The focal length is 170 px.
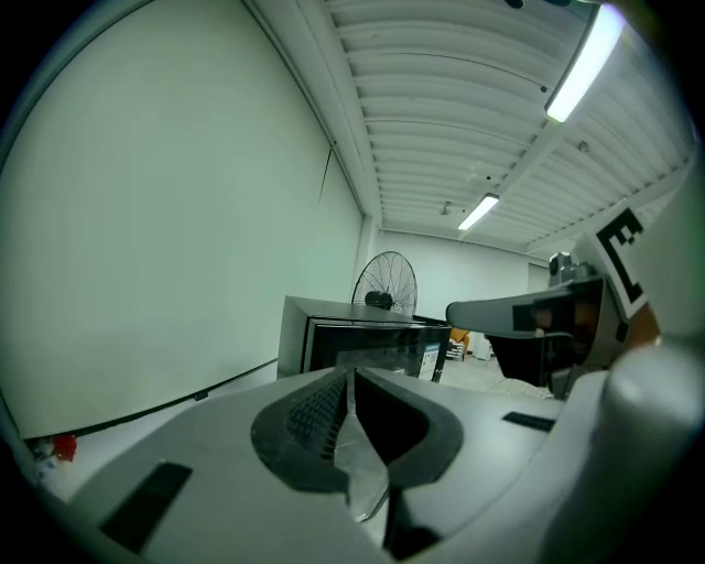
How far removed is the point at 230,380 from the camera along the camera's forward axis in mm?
836

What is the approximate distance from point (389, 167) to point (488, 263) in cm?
307.2

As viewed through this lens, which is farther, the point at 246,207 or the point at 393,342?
the point at 246,207

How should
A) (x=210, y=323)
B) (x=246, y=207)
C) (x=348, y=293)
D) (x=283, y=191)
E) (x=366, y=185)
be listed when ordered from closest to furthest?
(x=210, y=323) < (x=246, y=207) < (x=283, y=191) < (x=366, y=185) < (x=348, y=293)

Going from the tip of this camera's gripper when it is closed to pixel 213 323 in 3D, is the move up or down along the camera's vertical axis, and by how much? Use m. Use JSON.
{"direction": "down", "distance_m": 0.133}

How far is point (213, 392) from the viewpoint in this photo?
0.686 m

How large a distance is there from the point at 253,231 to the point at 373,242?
285.8 cm

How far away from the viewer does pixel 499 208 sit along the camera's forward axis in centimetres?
211.0

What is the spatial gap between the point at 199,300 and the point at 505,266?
4954 mm

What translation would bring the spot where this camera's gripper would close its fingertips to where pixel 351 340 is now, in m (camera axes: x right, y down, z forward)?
(-0.006, 0.038, 0.150)

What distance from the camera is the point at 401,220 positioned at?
11.960 ft

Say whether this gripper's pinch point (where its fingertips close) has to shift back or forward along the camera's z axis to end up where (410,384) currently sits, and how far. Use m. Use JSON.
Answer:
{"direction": "back", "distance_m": 0.030}

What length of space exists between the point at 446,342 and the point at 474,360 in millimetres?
3682

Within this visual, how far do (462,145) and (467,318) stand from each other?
2.348 m

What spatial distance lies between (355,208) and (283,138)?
184.9 cm

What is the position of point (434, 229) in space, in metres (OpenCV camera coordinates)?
(1.906, -1.252, 3.473)

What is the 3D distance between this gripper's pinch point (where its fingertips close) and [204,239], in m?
0.824

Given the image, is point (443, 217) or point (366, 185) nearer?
point (366, 185)

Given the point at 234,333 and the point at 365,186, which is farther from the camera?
the point at 365,186

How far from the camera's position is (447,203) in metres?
2.526

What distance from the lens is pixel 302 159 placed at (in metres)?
1.085

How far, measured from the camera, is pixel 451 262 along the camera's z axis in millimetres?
3431

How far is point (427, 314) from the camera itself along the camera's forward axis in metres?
3.476

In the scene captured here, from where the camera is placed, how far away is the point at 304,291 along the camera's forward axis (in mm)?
1467

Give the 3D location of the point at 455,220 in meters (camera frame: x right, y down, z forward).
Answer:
(2.150, -1.311, 2.985)

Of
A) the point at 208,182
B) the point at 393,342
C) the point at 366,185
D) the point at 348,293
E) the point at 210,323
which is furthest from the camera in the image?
the point at 348,293

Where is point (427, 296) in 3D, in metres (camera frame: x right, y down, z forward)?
(1.712, 0.279, 3.511)
